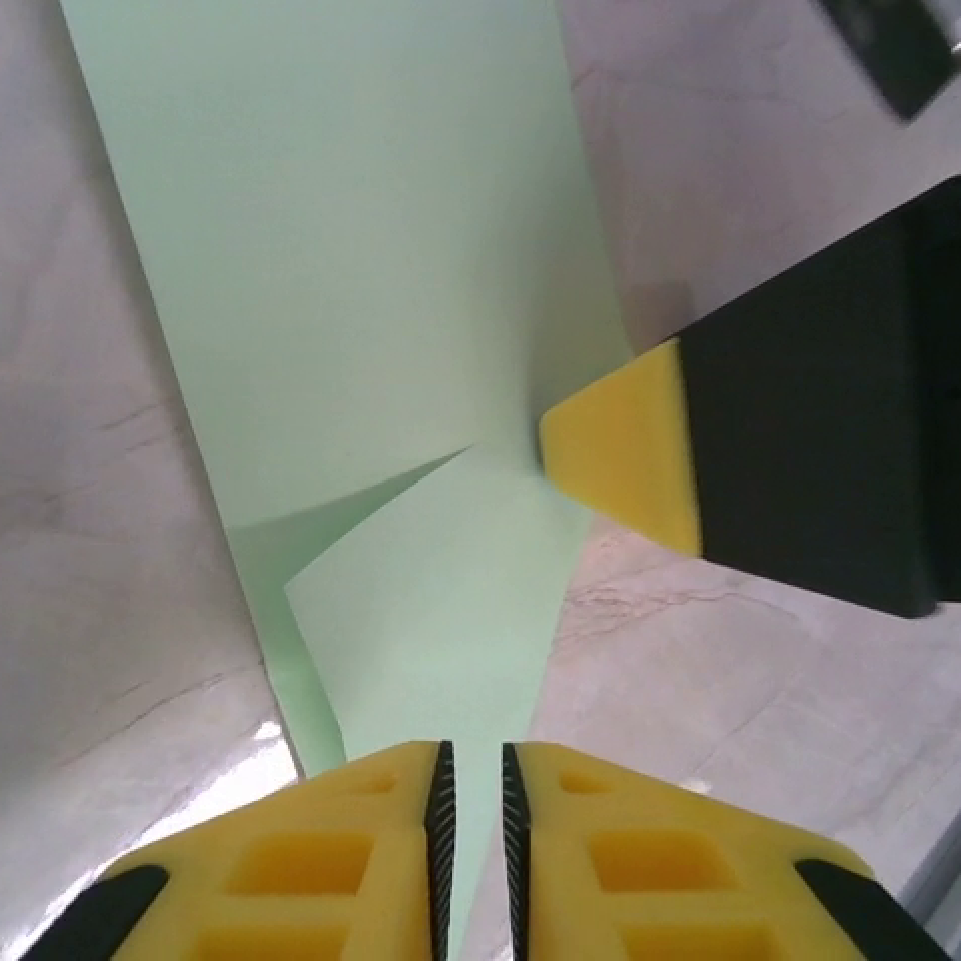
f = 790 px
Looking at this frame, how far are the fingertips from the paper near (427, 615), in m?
0.054

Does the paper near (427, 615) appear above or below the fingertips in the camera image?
above

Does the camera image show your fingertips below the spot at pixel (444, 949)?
no

